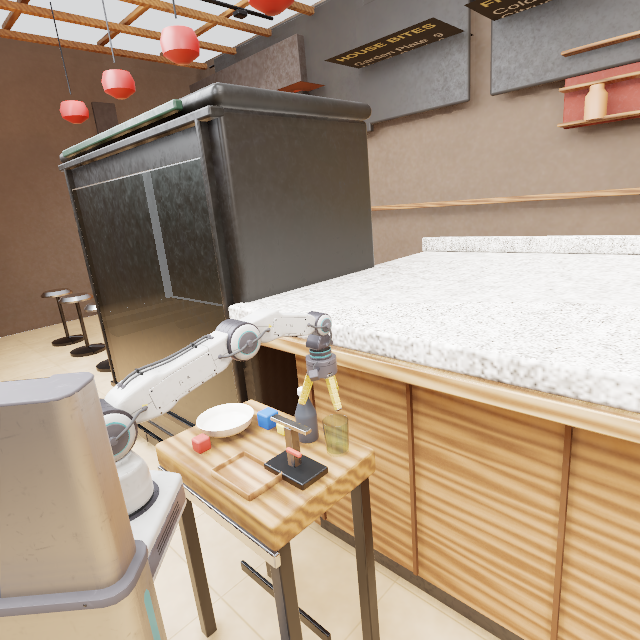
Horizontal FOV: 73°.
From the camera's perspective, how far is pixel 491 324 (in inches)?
48.31

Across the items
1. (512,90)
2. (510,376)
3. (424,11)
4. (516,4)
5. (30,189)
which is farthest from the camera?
(30,189)

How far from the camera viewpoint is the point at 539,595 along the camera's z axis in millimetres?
1335

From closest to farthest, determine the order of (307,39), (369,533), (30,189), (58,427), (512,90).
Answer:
(58,427), (369,533), (512,90), (307,39), (30,189)

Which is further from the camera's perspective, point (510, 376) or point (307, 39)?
point (307, 39)

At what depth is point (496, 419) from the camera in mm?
1284

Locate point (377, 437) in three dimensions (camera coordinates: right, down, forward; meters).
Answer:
(0.220, 0.449, 1.651)

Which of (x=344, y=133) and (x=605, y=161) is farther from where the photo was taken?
(x=605, y=161)

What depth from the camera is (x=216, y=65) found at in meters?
7.35

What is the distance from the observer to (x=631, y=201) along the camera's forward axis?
13.355 ft

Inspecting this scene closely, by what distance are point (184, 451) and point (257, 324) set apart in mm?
580

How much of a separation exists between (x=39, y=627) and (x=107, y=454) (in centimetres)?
25.7

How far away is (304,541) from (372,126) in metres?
5.10

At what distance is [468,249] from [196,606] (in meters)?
2.23

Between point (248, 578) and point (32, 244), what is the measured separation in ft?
21.36

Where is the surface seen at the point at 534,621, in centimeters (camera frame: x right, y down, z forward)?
(68.1, 95.7, 137.2)

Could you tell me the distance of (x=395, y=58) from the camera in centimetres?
510.1

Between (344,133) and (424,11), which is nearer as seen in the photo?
(344,133)

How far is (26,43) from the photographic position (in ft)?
20.07

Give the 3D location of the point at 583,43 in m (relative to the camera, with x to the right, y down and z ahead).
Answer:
(2.348, -2.464, 3.852)

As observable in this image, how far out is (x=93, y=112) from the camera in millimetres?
6787

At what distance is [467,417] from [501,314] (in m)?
0.34

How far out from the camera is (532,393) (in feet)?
3.21
